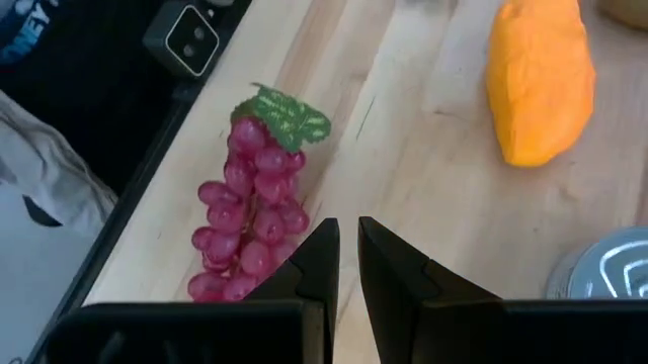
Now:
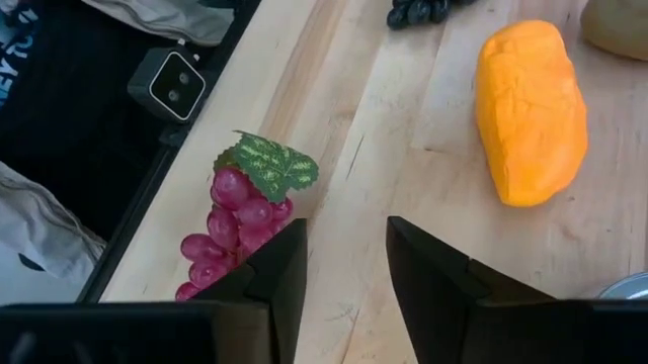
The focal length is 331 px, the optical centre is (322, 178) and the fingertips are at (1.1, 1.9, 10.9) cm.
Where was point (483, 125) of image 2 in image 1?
[493, 88]
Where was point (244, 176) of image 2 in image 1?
[262, 125]
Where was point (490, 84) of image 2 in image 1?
[503, 48]
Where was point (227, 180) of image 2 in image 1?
[245, 128]
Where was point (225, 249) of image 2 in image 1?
[241, 196]
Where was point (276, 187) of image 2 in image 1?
[292, 138]
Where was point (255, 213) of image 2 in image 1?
[271, 161]
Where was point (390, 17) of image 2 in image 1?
out of view
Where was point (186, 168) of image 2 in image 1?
[200, 121]
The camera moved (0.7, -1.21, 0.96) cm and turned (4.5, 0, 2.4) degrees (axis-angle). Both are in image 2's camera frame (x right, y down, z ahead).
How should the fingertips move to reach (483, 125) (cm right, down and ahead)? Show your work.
Same point in image 1: (493, 88)
Lens distortion: small
Without the rotation = (493, 88) rotated by (-4.5, 0, -2.4) degrees = (486, 108)
Parallax in y = 108 - 125 = -17 px
Pixels from centre = 108 - 178 = -70 px
Depth = (focal length * move down - pixels from centre * move ahead) / parallax = (331 * (-1.21) - (-70) * 0.96) / (-17) = (-400.51 - (-67.2)) / (-17) = -333.31 / (-17) = 19.6 cm
Right of the camera = (x - centre x) * depth / focal length = (483 - 322) * 19.6 / 331 = 9.5 cm
Down from the camera = (y - centre y) * depth / focal length = (125 - 178) * 19.6 / 331 = -3.1 cm
From the fingertips = (right, down, depth) - fingertips = (9.5, -3.1, 19.6) - (1.1, 1.9, 10.9) = (8.4, -5.0, 8.7) cm
If I closed now, would that point be between the fingertips? no
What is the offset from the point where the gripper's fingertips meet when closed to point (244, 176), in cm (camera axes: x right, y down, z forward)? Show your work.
Same point in image 1: (262, 125)
Lens distortion: small
Without the rotation = (262, 125) rotated by (-4.5, 0, -2.4) degrees = (261, 154)
Parallax in y = 154 - 176 = -22 px
Pixels from centre = 154 - 178 = -24 px
Depth = (focal length * move down - pixels from centre * move ahead) / parallax = (331 * (-1.21) - (-24) * 0.96) / (-22) = (-400.51 - (-23.04)) / (-22) = -377.47 / (-22) = 17.2 cm
Right of the camera = (x - centre x) * depth / focal length = (244 - 322) * 17.2 / 331 = -4.1 cm
Down from the camera = (y - centre y) * depth / focal length = (176 - 178) * 17.2 / 331 = -0.1 cm
From the fingertips = (right, down, depth) - fingertips = (-4.1, -0.1, 17.2) - (1.1, 1.9, 10.9) = (-5.2, -2.0, 6.3) cm
If I closed now, would that point be between the fingertips? no
